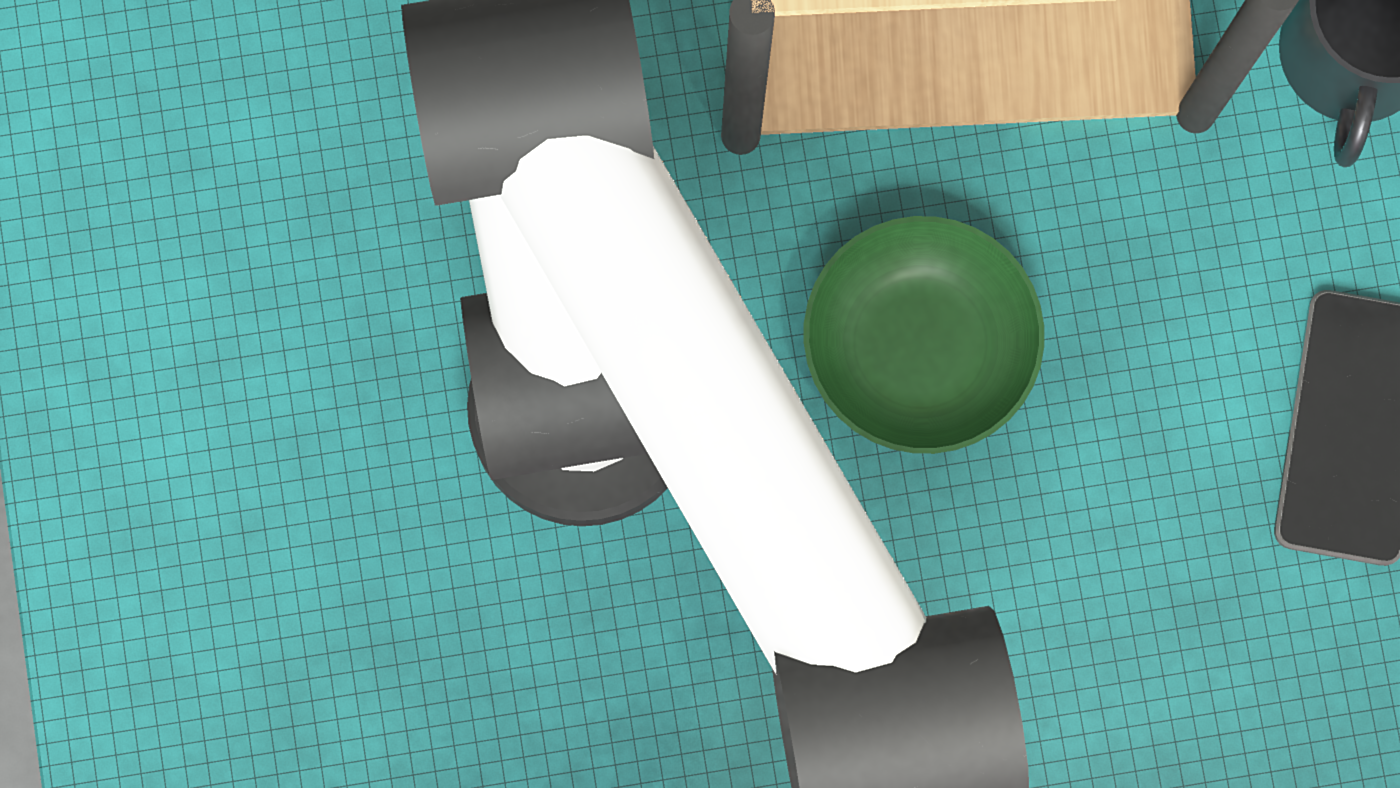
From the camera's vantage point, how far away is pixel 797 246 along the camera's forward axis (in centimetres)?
179.0

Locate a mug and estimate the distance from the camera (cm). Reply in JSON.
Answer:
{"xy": [1335, 80], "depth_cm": 174.3}

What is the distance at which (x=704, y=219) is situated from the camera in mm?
1792

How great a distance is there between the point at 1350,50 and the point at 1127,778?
41.7 cm

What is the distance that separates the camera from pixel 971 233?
176.2 cm

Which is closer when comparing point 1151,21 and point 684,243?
point 684,243

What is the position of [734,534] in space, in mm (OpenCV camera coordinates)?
(15, 62, 1454)

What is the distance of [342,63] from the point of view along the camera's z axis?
71.01 inches

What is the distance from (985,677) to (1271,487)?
0.39m

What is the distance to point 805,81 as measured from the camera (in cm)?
179.7

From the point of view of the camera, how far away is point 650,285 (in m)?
1.45

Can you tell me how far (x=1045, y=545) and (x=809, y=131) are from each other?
0.26m

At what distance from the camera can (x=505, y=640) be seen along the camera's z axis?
5.760 feet

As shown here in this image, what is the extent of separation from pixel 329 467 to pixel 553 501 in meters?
0.13

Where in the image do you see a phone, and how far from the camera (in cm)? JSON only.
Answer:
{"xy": [1345, 434], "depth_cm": 176.9}

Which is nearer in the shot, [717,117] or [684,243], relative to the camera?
[684,243]

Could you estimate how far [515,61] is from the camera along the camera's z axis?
1.44m

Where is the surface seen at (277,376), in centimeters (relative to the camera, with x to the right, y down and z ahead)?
(-22.8, -0.9, 177.7)

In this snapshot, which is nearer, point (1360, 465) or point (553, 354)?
point (553, 354)
